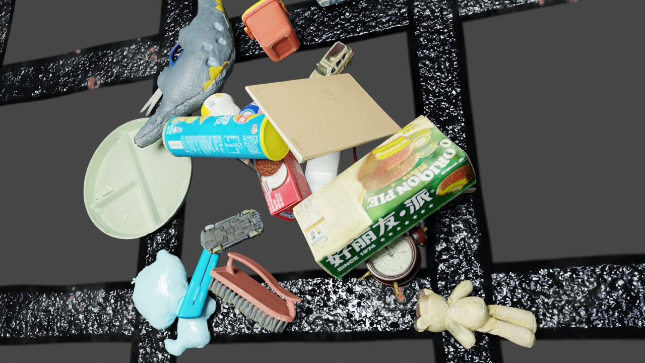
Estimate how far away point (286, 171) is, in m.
0.724
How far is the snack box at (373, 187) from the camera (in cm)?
65.0
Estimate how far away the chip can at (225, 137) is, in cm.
72.9
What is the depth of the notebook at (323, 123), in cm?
70.4
